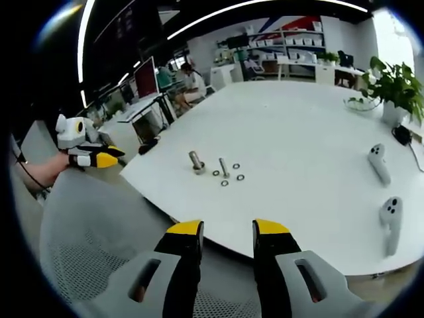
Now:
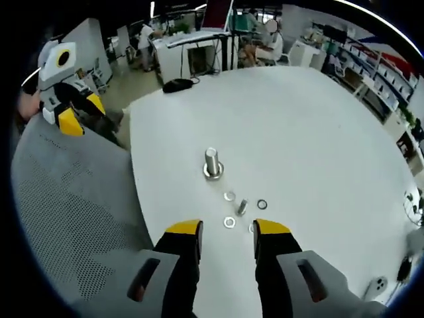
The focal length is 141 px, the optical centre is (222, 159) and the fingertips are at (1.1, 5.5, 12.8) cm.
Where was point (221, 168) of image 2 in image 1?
[202, 163]
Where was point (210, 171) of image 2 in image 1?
[196, 167]
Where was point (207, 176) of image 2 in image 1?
[196, 171]
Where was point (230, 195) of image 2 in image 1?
[215, 172]
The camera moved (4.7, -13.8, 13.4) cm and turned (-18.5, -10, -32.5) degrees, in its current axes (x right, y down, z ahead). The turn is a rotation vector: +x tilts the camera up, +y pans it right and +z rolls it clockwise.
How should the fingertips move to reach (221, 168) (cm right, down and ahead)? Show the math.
Match in image 1: (202, 163)
Lens distortion: small
Corrected for the turn = (202, 163) rotated by (18.5, 10, 32.5) degrees = (239, 114)
Parallax in y = 114 - 168 = -54 px
Pixels from centre = 114 - 159 = -45 px
Depth = (focal length * move down - pixels from centre * move ahead) / parallax = (141 * (-13.8) - (-45) * 13.4) / (-54) = (-1945.8 - (-603)) / (-54) = -1342.8 / (-54) = 24.9 cm
Right of the camera = (x - centre x) * depth / focal length = (221 - 222) * 24.9 / 141 = -0.2 cm
Down from the camera = (y - centre y) * depth / focal length = (168 - 159) * 24.9 / 141 = 1.6 cm
From the fingertips = (right, down, depth) - fingertips = (-0.2, 1.6, 24.9) - (1.1, 5.5, 12.8) = (-1.3, -3.9, 12.1) cm
Between the fingers? no
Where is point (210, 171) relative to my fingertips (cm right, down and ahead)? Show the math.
Match in image 1: (196, 167)
Lens distortion: small
Corrected for the turn = (196, 167) rotated by (18.5, 10, 32.5) degrees = (232, 114)
Parallax in y = 114 - 171 = -57 px
Pixels from centre = 114 - 159 = -45 px
Depth = (focal length * move down - pixels from centre * move ahead) / parallax = (141 * (-13.8) - (-45) * 13.4) / (-57) = (-1945.8 - (-603)) / (-57) = -1342.8 / (-57) = 23.6 cm
Right of the camera = (x - centre x) * depth / focal length = (210 - 222) * 23.6 / 141 = -2.0 cm
Down from the camera = (y - centre y) * depth / focal length = (171 - 159) * 23.6 / 141 = 2.0 cm
From the fingertips = (right, down, depth) - fingertips = (-2.0, 2.0, 23.6) - (1.1, 5.5, 12.8) = (-3.1, -3.5, 10.8) cm
Between the fingers? no
